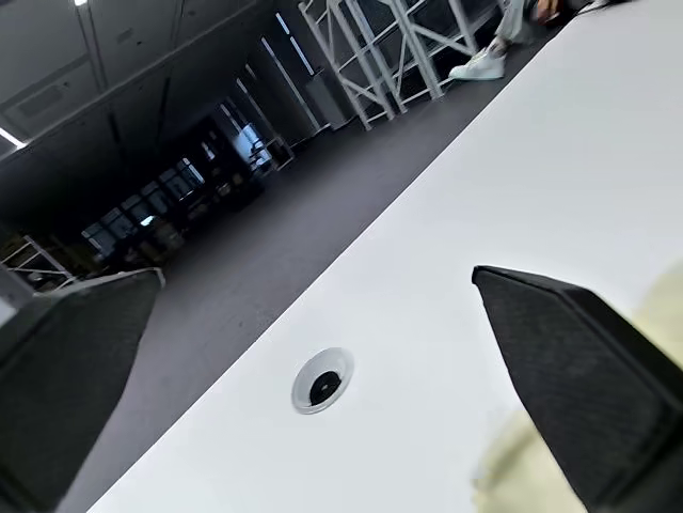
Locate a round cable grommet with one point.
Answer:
(321,379)

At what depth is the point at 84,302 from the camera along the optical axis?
63 mm

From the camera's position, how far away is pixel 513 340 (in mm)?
77

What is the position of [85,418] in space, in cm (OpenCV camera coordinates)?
(-4.8, 2.9, 6.2)

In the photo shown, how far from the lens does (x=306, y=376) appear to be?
322 mm

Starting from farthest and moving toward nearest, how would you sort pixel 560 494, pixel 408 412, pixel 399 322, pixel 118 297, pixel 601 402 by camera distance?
1. pixel 399 322
2. pixel 408 412
3. pixel 560 494
4. pixel 118 297
5. pixel 601 402

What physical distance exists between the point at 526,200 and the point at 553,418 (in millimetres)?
330

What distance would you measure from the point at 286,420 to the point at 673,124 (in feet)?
1.453

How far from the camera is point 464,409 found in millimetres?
198

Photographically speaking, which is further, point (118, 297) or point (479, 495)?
point (479, 495)

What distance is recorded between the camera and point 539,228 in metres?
0.292

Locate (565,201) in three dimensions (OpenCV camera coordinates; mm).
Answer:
(209, -63, 299)

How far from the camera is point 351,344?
1.047ft

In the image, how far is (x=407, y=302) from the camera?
32.2 cm

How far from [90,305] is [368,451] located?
0.201m

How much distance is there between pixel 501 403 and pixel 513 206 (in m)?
0.230

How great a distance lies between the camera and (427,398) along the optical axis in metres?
0.221

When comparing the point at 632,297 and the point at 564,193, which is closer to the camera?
the point at 632,297
